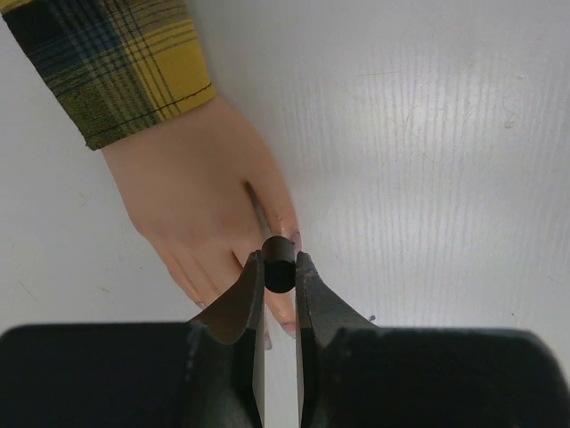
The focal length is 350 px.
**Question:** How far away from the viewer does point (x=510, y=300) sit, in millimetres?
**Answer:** 215

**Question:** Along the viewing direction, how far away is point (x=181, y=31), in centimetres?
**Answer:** 14.8

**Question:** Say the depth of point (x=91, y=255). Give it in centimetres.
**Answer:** 23.0

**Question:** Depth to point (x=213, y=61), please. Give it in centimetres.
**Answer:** 17.8

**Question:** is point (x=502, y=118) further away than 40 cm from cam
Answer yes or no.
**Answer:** no

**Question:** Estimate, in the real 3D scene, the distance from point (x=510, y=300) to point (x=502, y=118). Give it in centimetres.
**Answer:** 11.2

